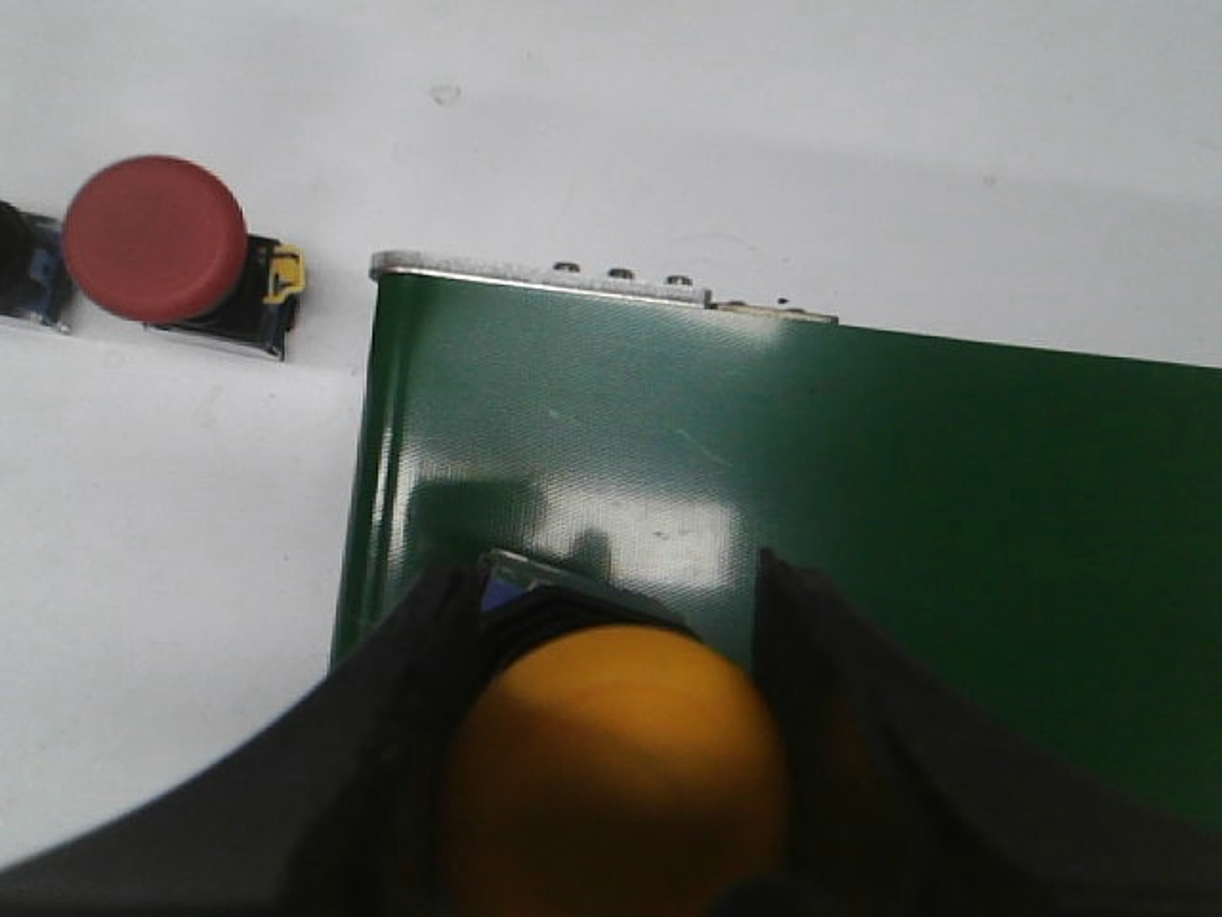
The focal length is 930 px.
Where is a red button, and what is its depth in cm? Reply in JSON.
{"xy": [155, 228], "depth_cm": 21.1}
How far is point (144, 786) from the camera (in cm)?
26.2
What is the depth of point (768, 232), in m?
0.304
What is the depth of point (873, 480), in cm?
22.7
